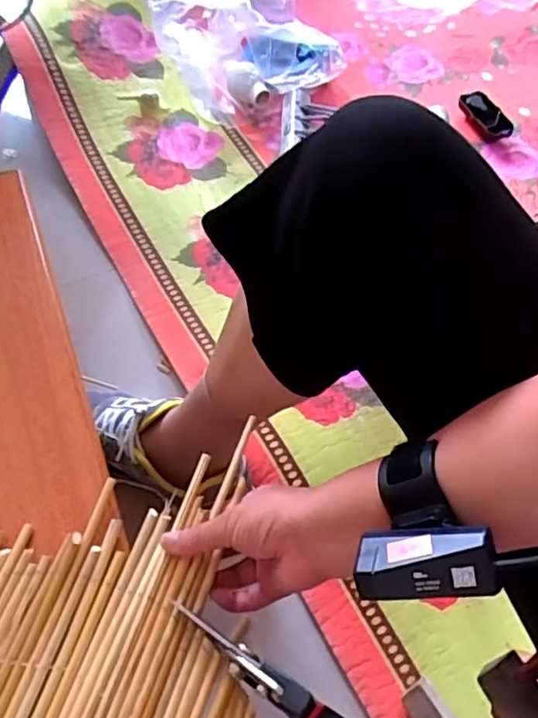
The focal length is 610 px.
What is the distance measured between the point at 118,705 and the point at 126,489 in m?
0.326

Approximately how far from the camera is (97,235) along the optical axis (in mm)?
904

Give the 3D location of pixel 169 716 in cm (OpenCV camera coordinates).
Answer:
(-6.2, 22.4, 38.8)

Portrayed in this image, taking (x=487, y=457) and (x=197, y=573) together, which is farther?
(x=197, y=573)

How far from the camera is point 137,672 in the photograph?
0.401 metres

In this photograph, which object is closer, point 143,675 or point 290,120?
point 143,675

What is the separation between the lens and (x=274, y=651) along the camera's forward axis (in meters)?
0.621

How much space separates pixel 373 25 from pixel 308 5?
13.7cm

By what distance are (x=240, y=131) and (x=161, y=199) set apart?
188mm

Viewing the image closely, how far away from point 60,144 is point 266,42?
367mm

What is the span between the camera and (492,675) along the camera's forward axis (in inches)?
17.69

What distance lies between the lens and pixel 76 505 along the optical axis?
1.517 feet

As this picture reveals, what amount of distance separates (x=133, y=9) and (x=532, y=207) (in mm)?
746

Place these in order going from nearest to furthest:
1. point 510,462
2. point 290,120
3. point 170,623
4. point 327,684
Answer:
point 510,462, point 170,623, point 327,684, point 290,120

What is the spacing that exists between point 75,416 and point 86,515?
0.275 ft

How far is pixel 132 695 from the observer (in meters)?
0.394

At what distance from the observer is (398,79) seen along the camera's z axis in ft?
3.637

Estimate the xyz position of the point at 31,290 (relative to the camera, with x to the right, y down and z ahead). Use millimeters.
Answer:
(-213, -61, 575)

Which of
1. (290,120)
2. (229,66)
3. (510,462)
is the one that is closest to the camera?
(510,462)

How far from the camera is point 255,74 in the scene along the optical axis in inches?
39.79

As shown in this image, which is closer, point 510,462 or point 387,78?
point 510,462

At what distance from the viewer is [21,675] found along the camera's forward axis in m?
0.399

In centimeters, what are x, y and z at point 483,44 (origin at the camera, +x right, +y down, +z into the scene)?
(41.5, -60.5, 116.6)
